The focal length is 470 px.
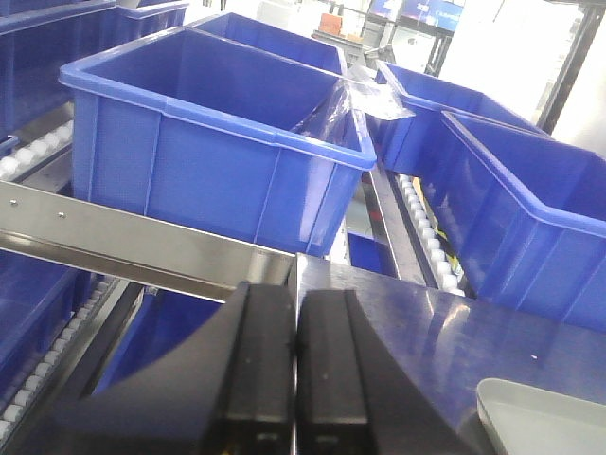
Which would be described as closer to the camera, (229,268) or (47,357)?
(229,268)

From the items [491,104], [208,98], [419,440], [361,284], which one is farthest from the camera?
[491,104]

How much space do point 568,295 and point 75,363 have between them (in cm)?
106.1

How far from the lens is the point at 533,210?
1.826 ft

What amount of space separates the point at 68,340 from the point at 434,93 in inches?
42.27

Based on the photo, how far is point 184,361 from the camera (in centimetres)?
8.0

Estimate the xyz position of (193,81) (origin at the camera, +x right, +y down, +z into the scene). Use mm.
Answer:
(-188, -232, 879)

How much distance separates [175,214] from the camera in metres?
0.578

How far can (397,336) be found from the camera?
0.462 meters

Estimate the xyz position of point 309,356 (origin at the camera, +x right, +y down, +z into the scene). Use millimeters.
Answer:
(3, 29, 90)

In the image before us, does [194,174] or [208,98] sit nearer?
[194,174]

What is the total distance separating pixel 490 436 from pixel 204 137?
38.8 centimetres

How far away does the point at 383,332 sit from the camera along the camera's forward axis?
1.513ft

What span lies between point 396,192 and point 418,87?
35.9 centimetres

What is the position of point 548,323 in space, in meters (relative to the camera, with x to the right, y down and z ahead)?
(0.296, 0.137, 0.550)

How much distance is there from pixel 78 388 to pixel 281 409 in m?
1.178

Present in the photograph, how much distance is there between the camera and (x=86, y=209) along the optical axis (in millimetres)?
571

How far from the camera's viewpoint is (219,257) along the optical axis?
1.962 feet

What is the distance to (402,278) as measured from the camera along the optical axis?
24.46 inches

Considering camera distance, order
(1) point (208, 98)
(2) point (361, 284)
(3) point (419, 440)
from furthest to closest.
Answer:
1. (1) point (208, 98)
2. (2) point (361, 284)
3. (3) point (419, 440)

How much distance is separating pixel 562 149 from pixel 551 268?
421mm

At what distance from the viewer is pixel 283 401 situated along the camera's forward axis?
0.078 meters

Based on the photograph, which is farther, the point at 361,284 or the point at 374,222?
the point at 374,222
